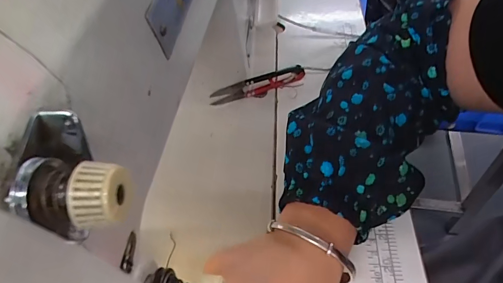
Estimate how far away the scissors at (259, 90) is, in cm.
38.4
